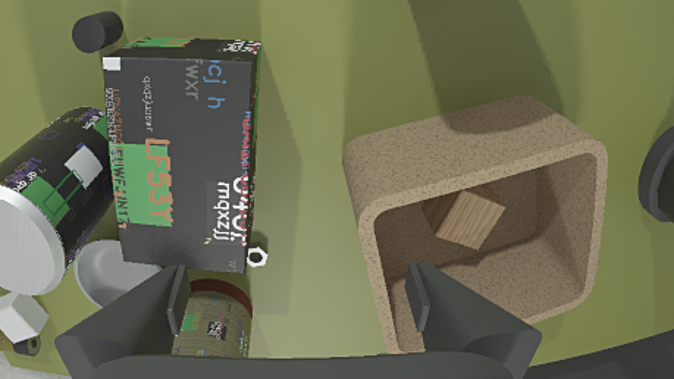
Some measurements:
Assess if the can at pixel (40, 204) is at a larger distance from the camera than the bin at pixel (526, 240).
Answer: No.
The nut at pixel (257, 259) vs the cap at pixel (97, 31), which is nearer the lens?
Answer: The cap.
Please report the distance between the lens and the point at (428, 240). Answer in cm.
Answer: Around 33.3 cm.
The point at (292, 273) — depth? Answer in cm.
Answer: Around 34.0 cm.
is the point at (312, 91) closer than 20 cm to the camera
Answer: No.
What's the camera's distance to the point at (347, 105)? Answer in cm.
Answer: Around 28.1 cm.
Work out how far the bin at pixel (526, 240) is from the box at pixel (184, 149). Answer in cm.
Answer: Around 27.0 cm.
